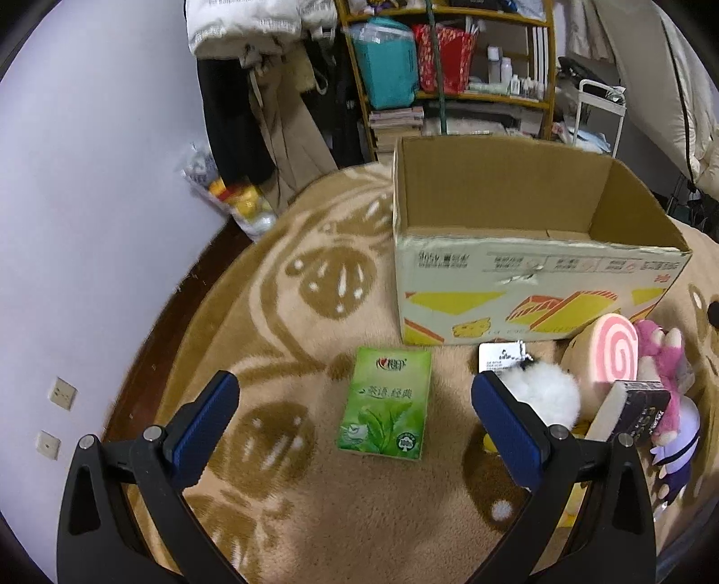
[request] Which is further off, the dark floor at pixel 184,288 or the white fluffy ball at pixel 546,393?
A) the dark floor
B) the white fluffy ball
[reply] A)
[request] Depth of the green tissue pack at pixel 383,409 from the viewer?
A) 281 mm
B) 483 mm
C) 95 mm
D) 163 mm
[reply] D)
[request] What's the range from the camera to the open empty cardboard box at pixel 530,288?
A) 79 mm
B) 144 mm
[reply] B)
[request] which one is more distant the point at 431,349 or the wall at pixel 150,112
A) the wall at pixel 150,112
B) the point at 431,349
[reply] A)
